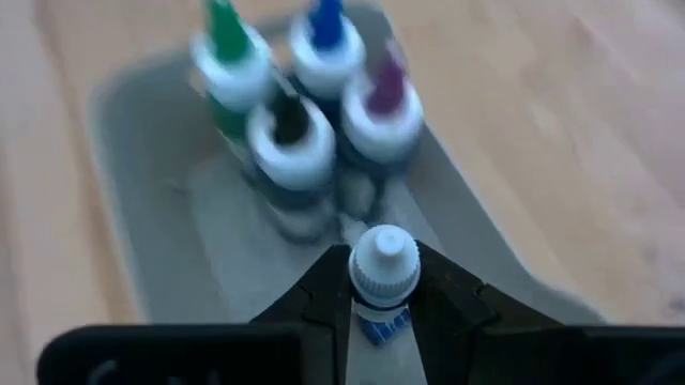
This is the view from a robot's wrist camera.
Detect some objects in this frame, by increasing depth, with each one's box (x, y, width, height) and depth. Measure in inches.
- bottle with blue tip: [247, 87, 88, 157]; 4.6 in
- bottle with purple tip: [337, 41, 86, 180]; 4.7 in
- bottle with blue tip: [191, 0, 85, 169]; 4.8 in
- bottle with blue tip: [289, 0, 77, 126]; 5.0 in
- gray plastic tray: [90, 4, 512, 380]; 7.6 in

